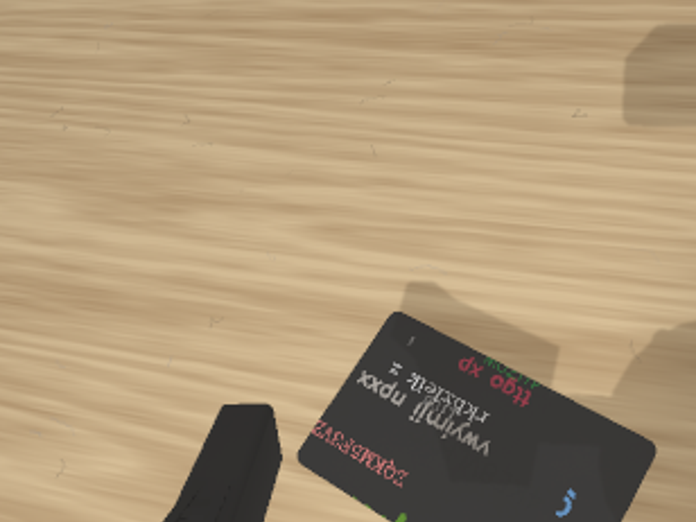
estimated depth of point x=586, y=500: 15.1 centimeters
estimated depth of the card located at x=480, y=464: 16.3 centimeters
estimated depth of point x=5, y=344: 22.7 centimeters
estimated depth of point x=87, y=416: 20.5 centimeters
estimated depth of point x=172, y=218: 23.6 centimeters
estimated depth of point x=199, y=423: 19.3 centimeters
